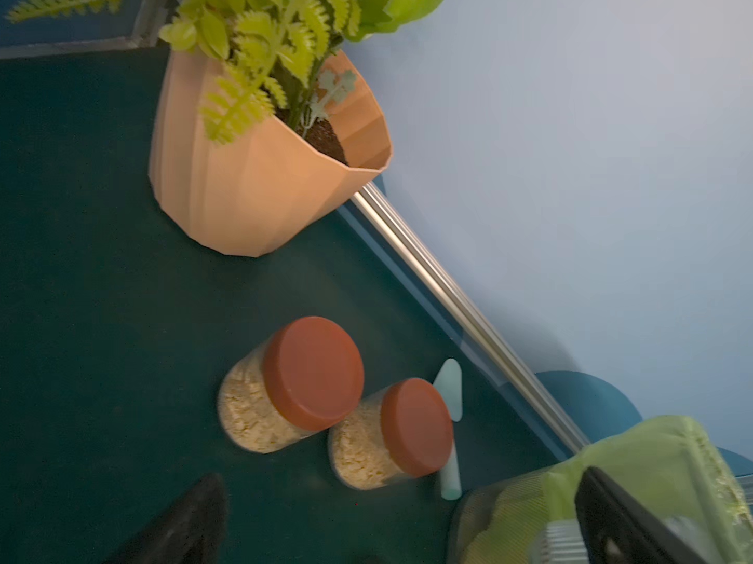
The jar at (291, 389) appears at a camera distance of 23.8 centimeters.
The rust-red lid at (312, 363) appears at a camera distance of 25.9 centimeters.
The width of the rust-red lid at (312, 363) is 7.7 centimeters.
The jar at (291, 389) is approximately 7.2 centimeters in width.
